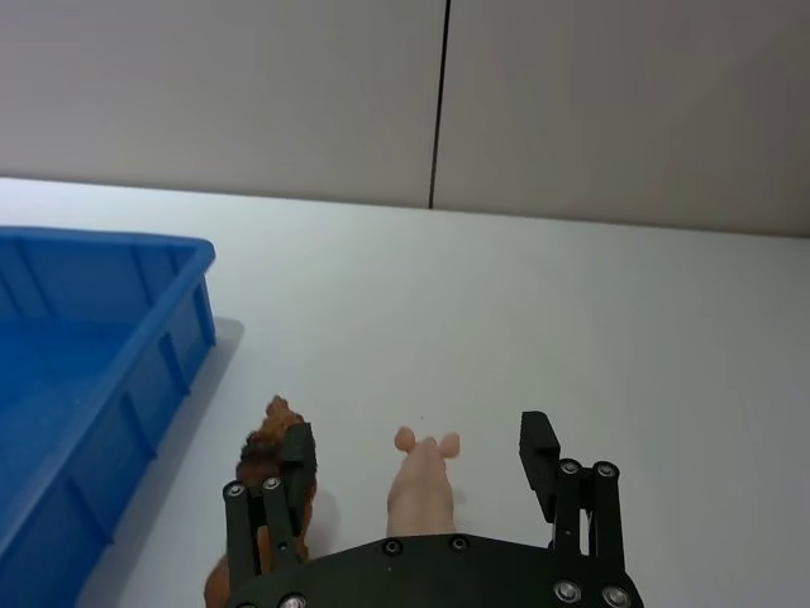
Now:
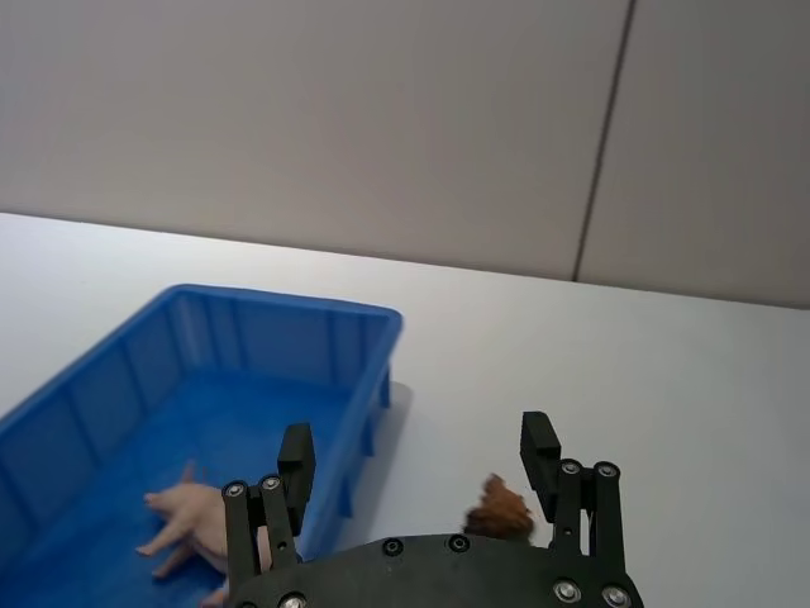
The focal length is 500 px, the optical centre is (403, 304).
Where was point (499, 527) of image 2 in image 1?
[271, 447]
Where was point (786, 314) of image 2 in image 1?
[619, 232]
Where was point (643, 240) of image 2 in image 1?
[490, 164]
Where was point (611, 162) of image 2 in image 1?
[453, 83]
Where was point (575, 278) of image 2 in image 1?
[430, 205]
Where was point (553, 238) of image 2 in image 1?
[404, 166]
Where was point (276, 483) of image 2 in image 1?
on the gripper
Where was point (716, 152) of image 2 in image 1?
[550, 71]
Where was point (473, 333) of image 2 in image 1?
[317, 265]
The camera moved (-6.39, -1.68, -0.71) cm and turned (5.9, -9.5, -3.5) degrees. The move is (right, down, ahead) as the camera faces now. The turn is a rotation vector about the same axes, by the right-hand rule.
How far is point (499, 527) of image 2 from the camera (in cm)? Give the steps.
In image 1: (271, 447)
Lens distortion: small
With the camera's turn undone = (271, 447) rotated by (-5.9, 9.5, 3.5) degrees = (344, 493)
Parallax in x = 344 - 499 = -155 px
Pixels from centre = 344 - 403 = -59 px
Depth = (focal length * move right - pixels from centre * move ahead) / parallax = (500 * (-6.39) - (-59) * (-0.71)) / (-155) = (-3195 - 41.89) / (-155) = -3236.89 / (-155) = 20.9 cm
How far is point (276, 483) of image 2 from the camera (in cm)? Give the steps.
In image 1: it moves with the camera, so can't triangulate
Depth: about 14.0 cm
